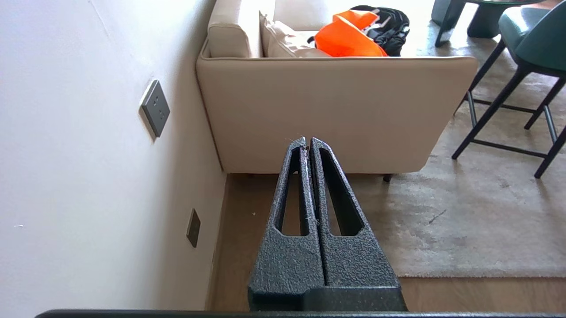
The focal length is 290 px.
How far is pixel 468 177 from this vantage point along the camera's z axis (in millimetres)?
1364

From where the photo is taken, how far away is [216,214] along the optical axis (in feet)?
3.596

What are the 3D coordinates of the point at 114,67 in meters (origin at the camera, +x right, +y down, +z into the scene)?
(-0.252, -0.146, 0.432)

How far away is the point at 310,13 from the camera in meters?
1.673

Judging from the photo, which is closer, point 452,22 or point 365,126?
point 365,126

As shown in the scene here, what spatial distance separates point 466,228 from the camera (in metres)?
1.199

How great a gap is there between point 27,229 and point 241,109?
0.707m

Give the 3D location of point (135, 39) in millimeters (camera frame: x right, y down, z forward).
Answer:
(-253, -217, 495)

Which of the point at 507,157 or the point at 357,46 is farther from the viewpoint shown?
the point at 507,157

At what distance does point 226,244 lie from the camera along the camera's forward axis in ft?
3.828

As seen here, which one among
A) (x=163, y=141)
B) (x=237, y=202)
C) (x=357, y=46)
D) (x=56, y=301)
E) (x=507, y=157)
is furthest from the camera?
(x=507, y=157)

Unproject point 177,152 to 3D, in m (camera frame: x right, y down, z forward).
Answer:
(-0.253, -0.029, 0.700)

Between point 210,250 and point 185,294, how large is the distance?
253 mm

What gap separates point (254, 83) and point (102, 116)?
0.515 metres

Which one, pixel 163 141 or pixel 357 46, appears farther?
pixel 357 46

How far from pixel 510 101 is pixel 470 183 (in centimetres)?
78.4

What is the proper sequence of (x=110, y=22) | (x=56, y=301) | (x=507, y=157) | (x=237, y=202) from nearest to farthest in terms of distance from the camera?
(x=56, y=301) → (x=110, y=22) → (x=237, y=202) → (x=507, y=157)

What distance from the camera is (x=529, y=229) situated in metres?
1.194

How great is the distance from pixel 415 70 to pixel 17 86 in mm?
869

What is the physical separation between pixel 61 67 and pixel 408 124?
96.2 cm

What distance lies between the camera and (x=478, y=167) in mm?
1403

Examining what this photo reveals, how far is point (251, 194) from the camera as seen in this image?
131.8 centimetres

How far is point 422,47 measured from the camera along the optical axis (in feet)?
7.126
